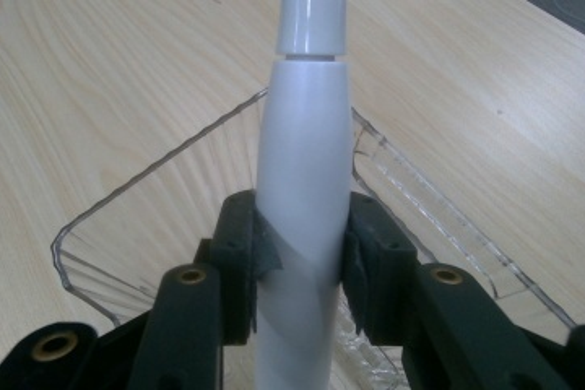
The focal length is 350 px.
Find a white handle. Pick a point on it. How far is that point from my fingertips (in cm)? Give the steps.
Where the fingertips would meet: pixel (292, 215), depth ≈ 11.2 cm
White handle: pixel (303, 181), depth ≈ 8.3 cm
Forward = object depth - fingertip depth = 8.3 - 11.2 = -2.9 cm
Right of the fingertips ≈ 0.0 cm
Down from the fingertips ≈ -1.0 cm
Distance = √(forward² + right² + down²) = √((-2.9)² + 0.0² + (-1.0)²) = 3.1 cm
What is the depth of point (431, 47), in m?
0.27
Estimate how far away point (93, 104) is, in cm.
25.0
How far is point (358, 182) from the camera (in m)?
0.22
